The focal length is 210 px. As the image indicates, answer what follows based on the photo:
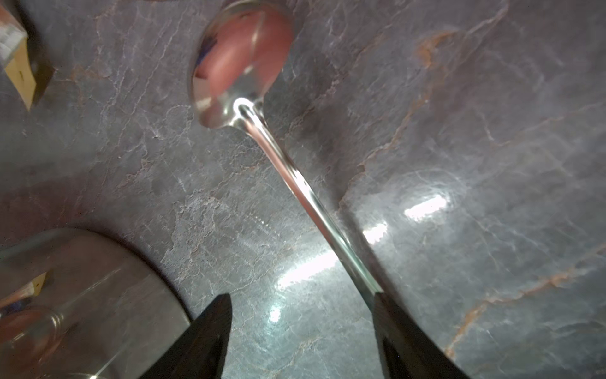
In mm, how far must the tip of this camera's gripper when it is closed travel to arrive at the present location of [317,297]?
86

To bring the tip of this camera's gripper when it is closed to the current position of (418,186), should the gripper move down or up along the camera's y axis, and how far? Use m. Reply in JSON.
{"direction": "up", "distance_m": 0.050}

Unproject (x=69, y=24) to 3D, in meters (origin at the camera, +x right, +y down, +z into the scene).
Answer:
(-0.173, -0.113, 0.159)

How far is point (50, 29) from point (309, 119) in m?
0.214

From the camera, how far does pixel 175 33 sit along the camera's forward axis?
142 mm

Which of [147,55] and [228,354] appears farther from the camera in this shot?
[228,354]

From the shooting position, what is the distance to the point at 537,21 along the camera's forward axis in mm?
100

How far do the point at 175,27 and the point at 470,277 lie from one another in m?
0.249

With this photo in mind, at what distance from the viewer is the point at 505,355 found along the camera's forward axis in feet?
0.486

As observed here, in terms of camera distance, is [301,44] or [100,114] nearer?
[301,44]

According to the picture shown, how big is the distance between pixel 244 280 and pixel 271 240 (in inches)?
1.95

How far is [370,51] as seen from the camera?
11.9 cm

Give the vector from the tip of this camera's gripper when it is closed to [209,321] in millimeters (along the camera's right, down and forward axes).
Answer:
(-33, -5, -19)

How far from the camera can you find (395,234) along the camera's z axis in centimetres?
14.3

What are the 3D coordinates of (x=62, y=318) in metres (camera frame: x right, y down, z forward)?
(-0.168, 0.088, 0.150)

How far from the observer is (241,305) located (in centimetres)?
19.6

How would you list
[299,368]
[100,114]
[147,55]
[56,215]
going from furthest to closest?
[56,215] → [299,368] → [100,114] → [147,55]

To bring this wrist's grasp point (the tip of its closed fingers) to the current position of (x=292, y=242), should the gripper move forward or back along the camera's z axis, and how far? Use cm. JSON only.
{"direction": "forward", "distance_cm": 6.9}

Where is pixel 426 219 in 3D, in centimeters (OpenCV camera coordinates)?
(8.2, 2.0, 13.6)

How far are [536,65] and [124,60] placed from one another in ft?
0.831

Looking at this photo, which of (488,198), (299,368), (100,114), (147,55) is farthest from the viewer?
(299,368)

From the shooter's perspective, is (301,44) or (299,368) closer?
(301,44)

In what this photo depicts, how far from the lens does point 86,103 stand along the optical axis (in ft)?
0.575

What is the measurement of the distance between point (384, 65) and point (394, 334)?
0.121 metres

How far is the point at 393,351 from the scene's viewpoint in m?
0.080

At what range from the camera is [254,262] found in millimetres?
179

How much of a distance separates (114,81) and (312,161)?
0.164 m
